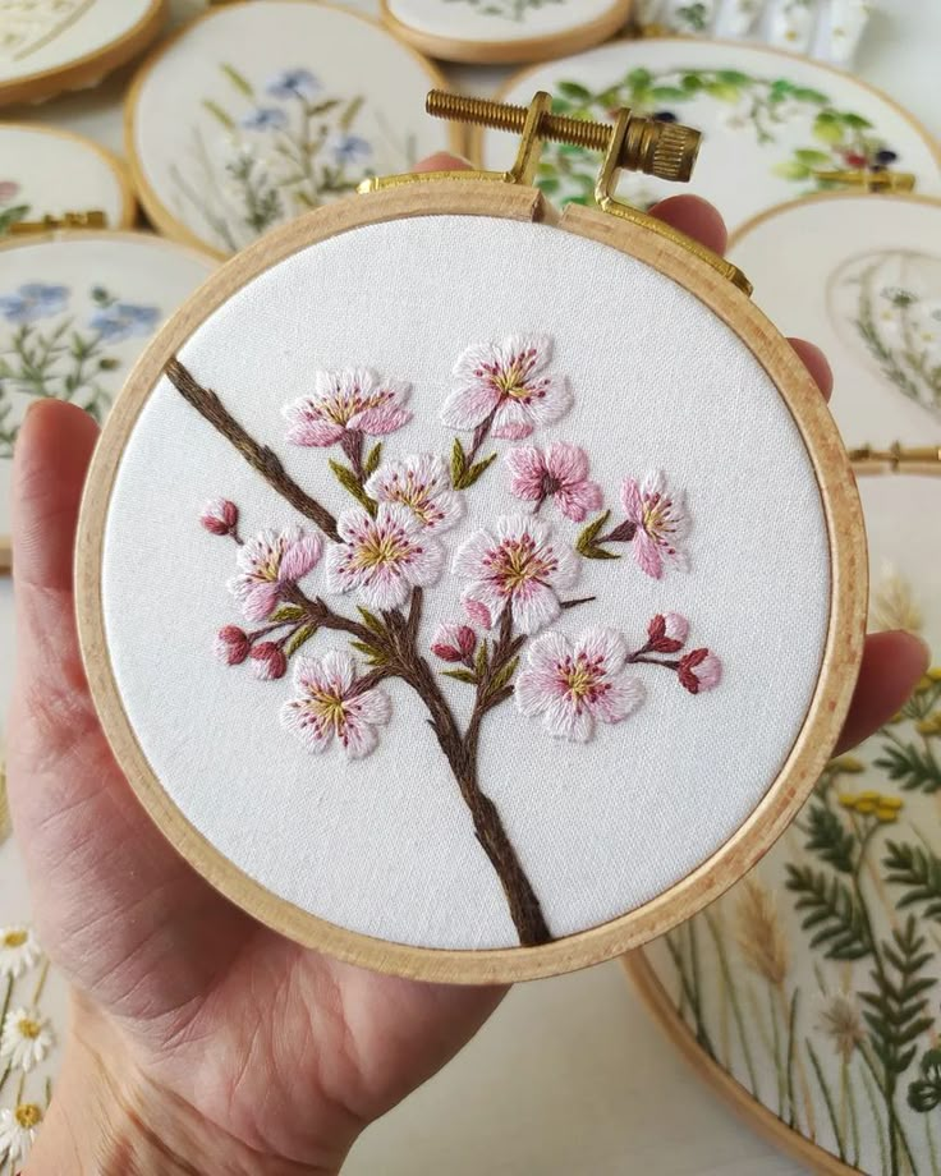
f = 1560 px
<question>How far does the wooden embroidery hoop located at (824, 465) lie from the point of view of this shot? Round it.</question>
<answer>0.24 m</answer>
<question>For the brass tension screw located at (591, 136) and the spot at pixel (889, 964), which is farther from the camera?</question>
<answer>The spot at pixel (889, 964)</answer>
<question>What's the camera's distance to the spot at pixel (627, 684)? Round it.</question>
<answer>0.24 m</answer>
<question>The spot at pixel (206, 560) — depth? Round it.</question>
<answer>0.25 m</answer>
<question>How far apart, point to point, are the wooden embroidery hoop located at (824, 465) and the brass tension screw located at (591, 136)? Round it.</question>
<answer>0.06 m</answer>
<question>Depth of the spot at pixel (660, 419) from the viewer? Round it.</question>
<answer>0.25 m</answer>
